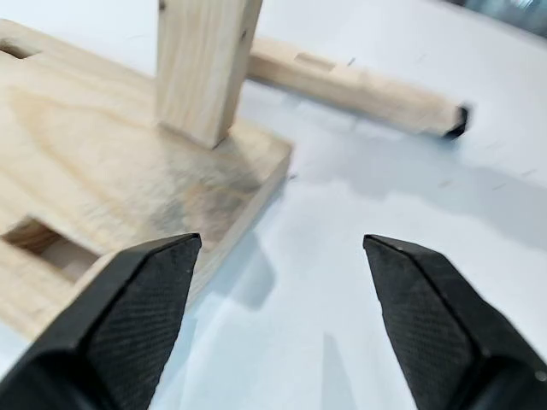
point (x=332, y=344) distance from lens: 11.9 cm
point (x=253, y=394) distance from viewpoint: 10.5 cm
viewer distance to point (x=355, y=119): 22.6 cm
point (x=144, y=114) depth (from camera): 14.8 cm
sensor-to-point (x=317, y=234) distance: 15.2 cm
